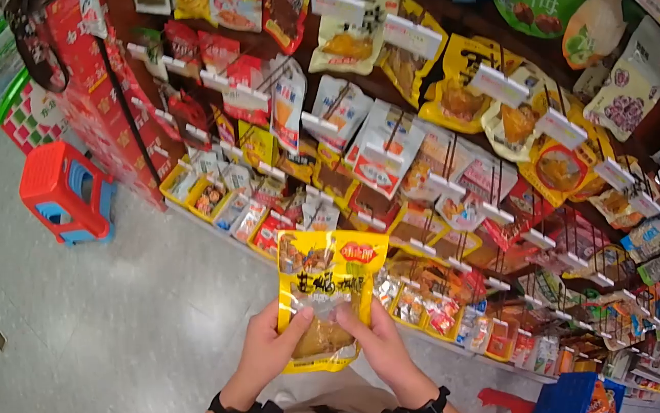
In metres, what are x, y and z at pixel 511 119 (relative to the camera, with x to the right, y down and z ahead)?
(0.372, -0.171, 0.550)

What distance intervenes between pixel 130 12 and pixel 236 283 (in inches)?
52.66

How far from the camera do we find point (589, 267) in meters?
0.814

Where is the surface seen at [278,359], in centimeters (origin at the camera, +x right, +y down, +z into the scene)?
(-6.5, 19.9, 37.5)

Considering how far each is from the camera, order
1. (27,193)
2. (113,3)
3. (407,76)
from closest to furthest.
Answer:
(407,76) → (113,3) → (27,193)

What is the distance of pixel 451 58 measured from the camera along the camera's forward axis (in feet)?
1.661

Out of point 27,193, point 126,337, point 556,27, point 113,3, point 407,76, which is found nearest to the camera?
point 556,27

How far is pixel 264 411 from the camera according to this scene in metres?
0.388

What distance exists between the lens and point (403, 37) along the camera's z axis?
38.6 cm

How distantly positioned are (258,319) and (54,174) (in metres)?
1.356

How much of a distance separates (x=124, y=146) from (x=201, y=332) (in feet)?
3.225

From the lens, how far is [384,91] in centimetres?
70.4

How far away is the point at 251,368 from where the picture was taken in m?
0.368

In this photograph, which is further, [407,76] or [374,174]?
[374,174]

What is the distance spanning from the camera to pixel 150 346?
4.441 feet

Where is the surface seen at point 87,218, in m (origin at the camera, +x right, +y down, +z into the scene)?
(-1.263, 0.075, 1.292)

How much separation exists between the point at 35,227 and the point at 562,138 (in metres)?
2.530

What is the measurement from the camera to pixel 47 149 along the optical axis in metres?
1.029

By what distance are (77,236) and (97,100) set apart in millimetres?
1064

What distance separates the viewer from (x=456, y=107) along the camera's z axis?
60.4 centimetres

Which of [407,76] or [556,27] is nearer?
[556,27]

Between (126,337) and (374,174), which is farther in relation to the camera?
(126,337)

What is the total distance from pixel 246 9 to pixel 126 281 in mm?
1553
